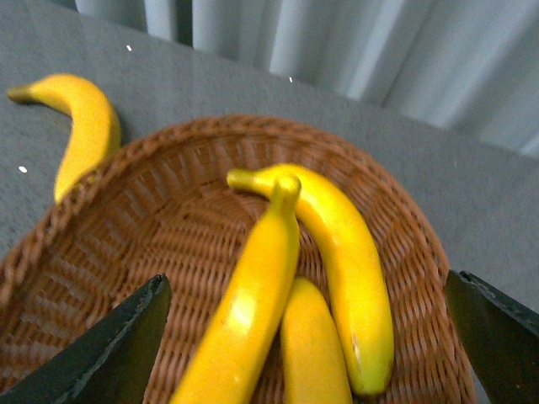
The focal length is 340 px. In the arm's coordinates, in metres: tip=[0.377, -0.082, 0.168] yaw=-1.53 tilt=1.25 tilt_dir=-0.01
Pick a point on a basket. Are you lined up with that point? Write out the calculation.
Basket: pixel (156, 210)
Going straight down, the gripper lands at: (251, 374)
Gap right in the picture ≈ -0.079 m
Gap up in the picture ≈ 0.121 m
Picture right, in the arm's axes = (cos(yaw), sin(yaw)) = (cos(-1.53), sin(-1.53)) = (0.041, -0.999)
Picture up, in the arm's axes = (-sin(yaw), cos(yaw)) = (0.999, 0.041)
Move = gap right × picture right + gap up × picture up = -0.079 × (0.041, -0.999) + 0.121 × (0.999, 0.041) = (0.118, 0.084) m
Target = tip + move = (0.377, -0.082) + (0.118, 0.084) = (0.495, 0.002) m
Length of the move = √(0.118² + 0.084²) = 0.145 m
Lined up (within 0.02 m)? 0.145 ≥ 0.02, so no
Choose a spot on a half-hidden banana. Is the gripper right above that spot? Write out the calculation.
Half-hidden banana: pixel (223, 370)
Going straight down, the gripper lands at: (251, 374)
Gap right in the picture ≈ -0.016 m
Gap up in the picture ≈ 0.001 m
Picture right, in the arm's axes = (cos(yaw), sin(yaw)) = (cos(-1.53), sin(-1.53)) = (0.041, -0.999)
Picture up, in the arm's axes = (-sin(yaw), cos(yaw)) = (0.999, 0.041)
Move = gap right × picture right + gap up × picture up = -0.016 × (0.041, -0.999) + 0.001 × (0.999, 0.041) = (0.000, 0.016) m
Target = tip + move = (0.377, -0.082) + (0.000, 0.016) = (0.377, -0.066) m
Length of the move = √(0.000² + 0.016²) = 0.016 m
Lined up (within 0.02 m)? 0.016 < 0.02, so yes
